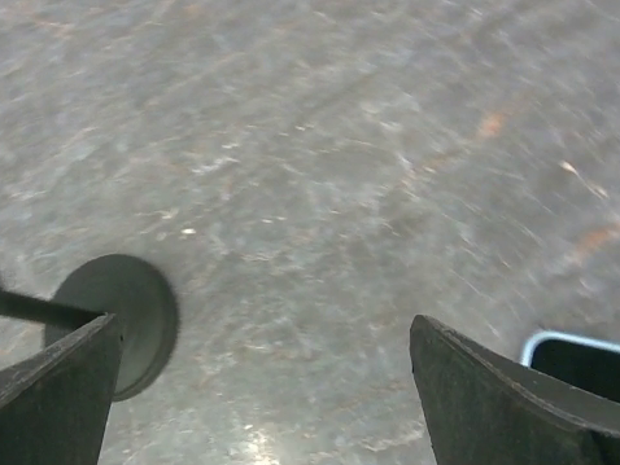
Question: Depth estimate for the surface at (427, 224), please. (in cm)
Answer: approx. 35 cm

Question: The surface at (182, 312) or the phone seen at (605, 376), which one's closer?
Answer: the phone seen at (605, 376)

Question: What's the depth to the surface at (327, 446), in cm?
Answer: approx. 32 cm

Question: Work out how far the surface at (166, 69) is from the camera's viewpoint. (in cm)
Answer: approx. 45 cm

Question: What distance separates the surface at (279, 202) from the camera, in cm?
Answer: approx. 38 cm

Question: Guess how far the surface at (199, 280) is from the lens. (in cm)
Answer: approx. 37 cm

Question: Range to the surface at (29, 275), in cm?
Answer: approx. 41 cm

